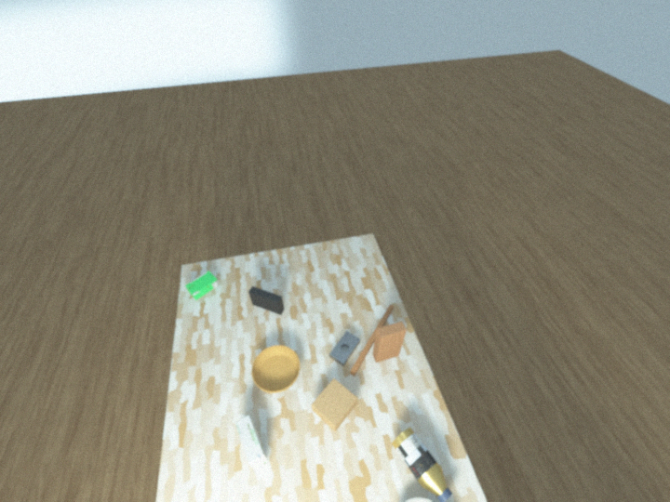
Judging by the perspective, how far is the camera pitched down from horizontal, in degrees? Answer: 47°.
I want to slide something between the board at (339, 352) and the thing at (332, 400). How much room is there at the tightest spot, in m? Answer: 0.054 metres.
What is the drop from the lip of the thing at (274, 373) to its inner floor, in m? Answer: 0.026 metres.
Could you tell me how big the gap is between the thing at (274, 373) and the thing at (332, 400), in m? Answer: 0.071 metres.
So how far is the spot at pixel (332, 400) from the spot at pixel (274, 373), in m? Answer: 0.176 metres.
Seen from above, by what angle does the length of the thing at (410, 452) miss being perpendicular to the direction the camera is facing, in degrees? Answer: 56°.
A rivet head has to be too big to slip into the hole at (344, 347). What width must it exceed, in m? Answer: 0.023 metres.
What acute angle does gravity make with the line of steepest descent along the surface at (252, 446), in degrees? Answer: 90°.
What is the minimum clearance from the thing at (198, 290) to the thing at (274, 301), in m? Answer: 0.138 metres.
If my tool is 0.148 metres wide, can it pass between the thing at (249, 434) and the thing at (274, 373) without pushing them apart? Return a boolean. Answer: False
